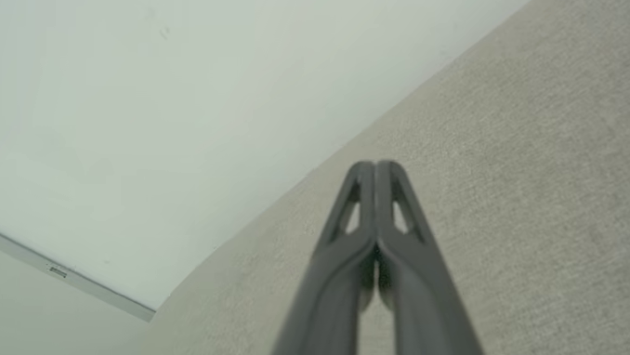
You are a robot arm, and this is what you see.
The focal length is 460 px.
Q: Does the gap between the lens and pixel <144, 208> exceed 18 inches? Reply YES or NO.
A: YES
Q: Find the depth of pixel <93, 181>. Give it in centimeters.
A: 94.4 centimeters
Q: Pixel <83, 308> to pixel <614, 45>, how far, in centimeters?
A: 127.2 centimeters
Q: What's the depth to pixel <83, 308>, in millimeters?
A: 1203 millimeters
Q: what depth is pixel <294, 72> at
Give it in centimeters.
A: 69.2 centimeters
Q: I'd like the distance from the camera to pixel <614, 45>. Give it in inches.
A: 10.3 inches
